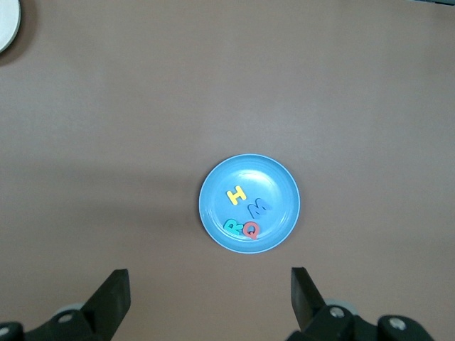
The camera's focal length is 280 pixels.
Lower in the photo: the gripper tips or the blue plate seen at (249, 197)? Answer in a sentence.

In the photo, the gripper tips appear lower than the blue plate seen at (249, 197).

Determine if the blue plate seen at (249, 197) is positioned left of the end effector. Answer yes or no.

no

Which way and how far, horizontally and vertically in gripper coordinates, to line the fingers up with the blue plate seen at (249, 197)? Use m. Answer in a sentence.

To line the gripper up with the blue plate seen at (249, 197) in its own frame, it should move 0.054m to the right and 0.036m down.

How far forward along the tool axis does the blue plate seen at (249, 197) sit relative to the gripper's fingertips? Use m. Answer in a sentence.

For the fingertips to be even with the blue plate seen at (249, 197), the arm must advance 0.385m.

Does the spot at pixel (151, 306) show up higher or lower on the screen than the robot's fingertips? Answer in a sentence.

In the photo, the spot at pixel (151, 306) appears lower than the robot's fingertips.

